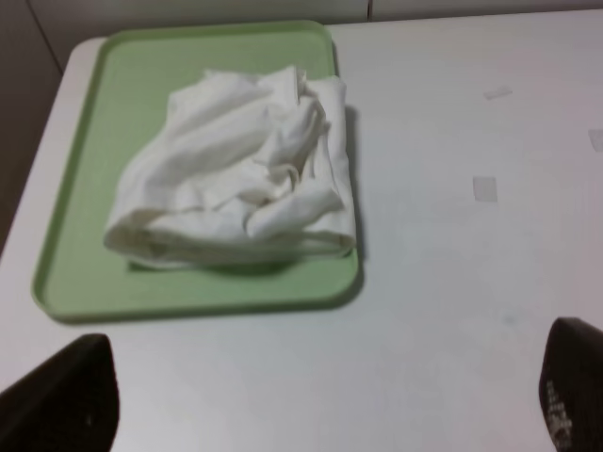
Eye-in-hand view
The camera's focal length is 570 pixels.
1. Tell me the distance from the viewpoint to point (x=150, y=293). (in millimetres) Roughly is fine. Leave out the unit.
467
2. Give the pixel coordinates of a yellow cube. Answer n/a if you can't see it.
n/a
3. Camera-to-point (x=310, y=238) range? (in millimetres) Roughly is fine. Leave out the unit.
465
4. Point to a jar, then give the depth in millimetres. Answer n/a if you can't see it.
n/a
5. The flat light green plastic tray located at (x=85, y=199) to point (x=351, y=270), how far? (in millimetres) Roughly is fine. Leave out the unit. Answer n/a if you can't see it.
257
